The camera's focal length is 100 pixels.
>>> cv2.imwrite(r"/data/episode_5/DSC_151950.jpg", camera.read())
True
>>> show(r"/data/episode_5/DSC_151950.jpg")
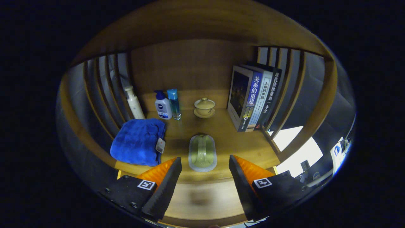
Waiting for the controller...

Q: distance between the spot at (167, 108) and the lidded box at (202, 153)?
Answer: 25.4 centimeters.
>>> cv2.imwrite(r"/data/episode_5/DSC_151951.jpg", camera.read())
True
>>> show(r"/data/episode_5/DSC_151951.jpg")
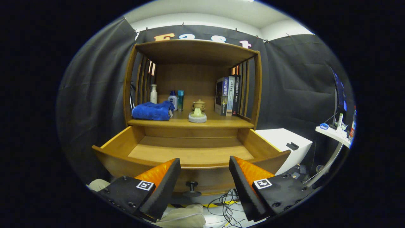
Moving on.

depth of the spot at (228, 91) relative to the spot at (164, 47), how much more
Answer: 20.5 centimeters.
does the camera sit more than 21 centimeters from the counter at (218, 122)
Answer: Yes.
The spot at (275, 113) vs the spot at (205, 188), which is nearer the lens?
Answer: The spot at (205, 188).
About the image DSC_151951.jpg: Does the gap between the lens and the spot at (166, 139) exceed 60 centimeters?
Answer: No.
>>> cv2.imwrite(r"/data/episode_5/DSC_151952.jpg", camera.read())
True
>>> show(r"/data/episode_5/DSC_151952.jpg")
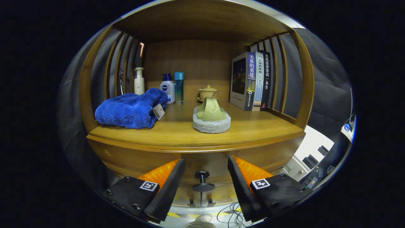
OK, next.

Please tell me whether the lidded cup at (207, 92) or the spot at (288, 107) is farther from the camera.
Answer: The spot at (288, 107).
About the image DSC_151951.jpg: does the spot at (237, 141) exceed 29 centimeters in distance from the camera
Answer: Yes.
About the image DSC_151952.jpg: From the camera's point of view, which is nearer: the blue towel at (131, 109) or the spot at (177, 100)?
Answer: The blue towel at (131, 109).
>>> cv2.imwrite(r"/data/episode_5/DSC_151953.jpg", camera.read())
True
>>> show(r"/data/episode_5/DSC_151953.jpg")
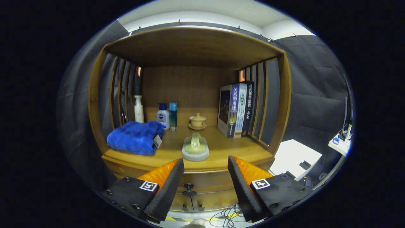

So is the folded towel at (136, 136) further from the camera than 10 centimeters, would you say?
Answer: Yes.
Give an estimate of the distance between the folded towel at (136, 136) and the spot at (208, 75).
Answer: 47.6 centimeters.
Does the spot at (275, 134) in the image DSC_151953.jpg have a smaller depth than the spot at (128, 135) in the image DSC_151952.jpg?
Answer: No.
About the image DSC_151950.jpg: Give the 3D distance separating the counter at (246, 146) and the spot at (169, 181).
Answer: 29.2 centimeters.
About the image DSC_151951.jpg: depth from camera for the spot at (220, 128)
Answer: 39.8 centimeters.
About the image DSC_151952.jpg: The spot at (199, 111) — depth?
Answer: 21.1 centimeters.
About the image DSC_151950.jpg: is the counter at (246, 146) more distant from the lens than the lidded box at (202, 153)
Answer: Yes.
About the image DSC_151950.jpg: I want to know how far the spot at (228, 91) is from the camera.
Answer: 44.7 centimeters.
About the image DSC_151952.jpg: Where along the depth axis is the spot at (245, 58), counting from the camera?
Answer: 29.0 centimeters.
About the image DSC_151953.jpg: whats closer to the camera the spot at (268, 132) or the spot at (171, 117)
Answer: The spot at (171, 117).
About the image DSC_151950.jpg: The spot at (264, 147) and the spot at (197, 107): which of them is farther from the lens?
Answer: The spot at (197, 107).
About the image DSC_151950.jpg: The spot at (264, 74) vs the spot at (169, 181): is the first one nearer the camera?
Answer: No.
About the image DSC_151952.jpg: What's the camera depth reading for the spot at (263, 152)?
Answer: 16.6 centimeters.
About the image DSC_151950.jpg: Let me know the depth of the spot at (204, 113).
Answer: 41.3 centimeters.
